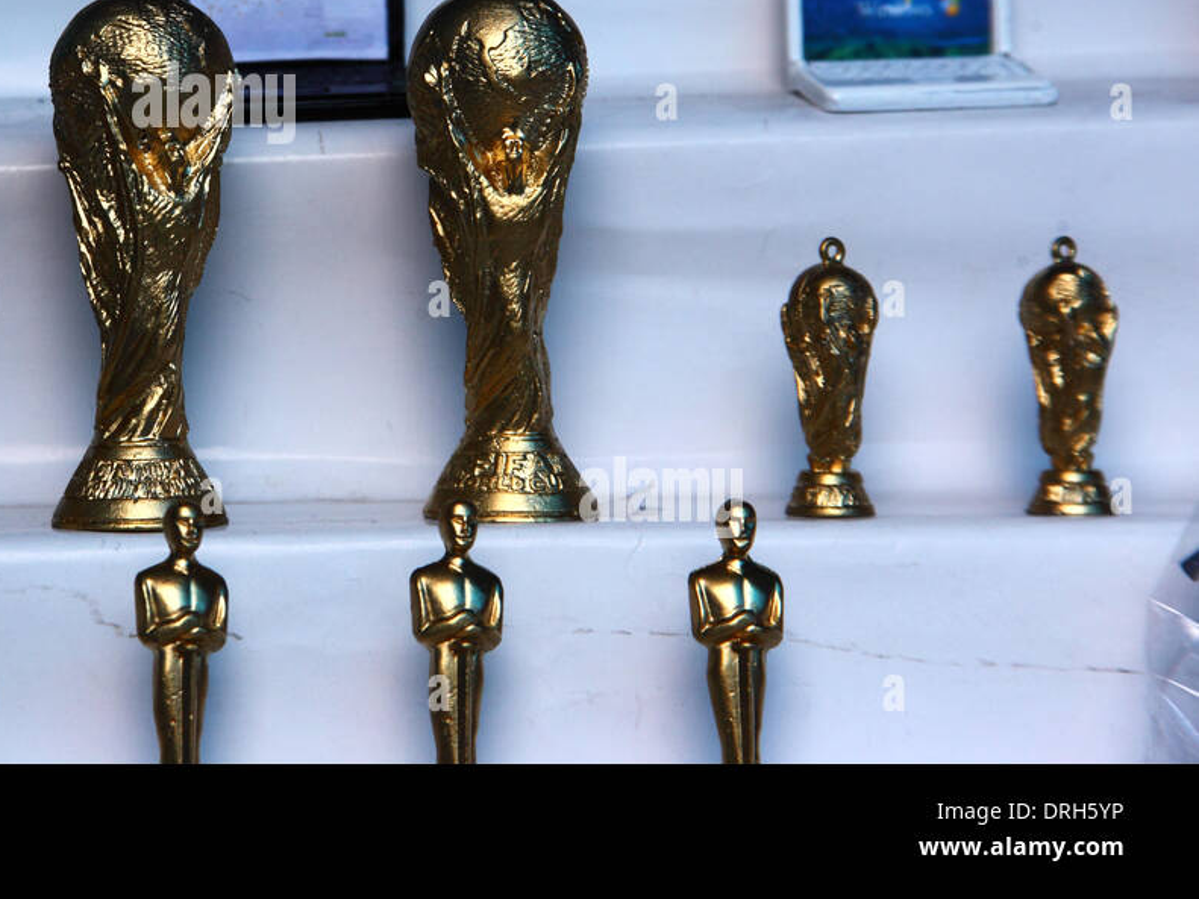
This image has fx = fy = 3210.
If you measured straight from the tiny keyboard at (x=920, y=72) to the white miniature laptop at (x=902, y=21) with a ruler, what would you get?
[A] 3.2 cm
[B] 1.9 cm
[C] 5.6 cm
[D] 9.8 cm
[B] 1.9 cm
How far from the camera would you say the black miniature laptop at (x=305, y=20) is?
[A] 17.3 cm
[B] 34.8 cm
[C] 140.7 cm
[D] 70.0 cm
[D] 70.0 cm
